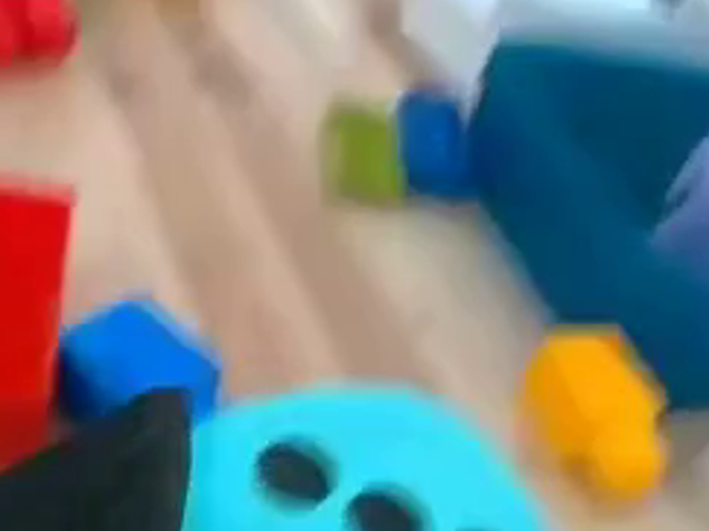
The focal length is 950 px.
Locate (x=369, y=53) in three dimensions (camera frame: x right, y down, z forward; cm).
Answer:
(0.9, -12.2, 54.8)

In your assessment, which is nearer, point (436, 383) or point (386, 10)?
point (436, 383)

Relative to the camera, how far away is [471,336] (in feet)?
1.26

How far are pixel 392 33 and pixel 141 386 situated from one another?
36.4 cm

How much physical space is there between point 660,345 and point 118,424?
0.962ft

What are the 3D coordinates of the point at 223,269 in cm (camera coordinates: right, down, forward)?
(-5.0, 0.2, 36.6)

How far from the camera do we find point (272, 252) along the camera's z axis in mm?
385

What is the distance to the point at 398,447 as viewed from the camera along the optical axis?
8.50 inches

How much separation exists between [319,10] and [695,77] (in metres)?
0.22

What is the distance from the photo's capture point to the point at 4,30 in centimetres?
40.7

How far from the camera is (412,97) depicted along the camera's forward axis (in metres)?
0.48

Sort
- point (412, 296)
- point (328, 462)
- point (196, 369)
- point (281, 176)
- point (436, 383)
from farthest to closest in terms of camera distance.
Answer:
1. point (281, 176)
2. point (412, 296)
3. point (436, 383)
4. point (196, 369)
5. point (328, 462)

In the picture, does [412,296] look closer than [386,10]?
Yes

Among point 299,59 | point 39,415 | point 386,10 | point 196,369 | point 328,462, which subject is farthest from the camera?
point 386,10

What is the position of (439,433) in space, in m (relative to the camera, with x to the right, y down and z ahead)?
(0.020, 0.039, 0.223)

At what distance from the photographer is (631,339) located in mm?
362

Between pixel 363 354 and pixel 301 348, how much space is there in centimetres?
2.4

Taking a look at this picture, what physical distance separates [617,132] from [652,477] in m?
0.23

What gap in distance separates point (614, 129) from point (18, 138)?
29.4 cm

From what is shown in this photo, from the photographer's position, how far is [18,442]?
26.3 centimetres

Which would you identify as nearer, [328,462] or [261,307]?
[328,462]

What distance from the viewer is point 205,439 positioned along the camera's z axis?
0.20 metres

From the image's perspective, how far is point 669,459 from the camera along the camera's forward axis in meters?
0.36
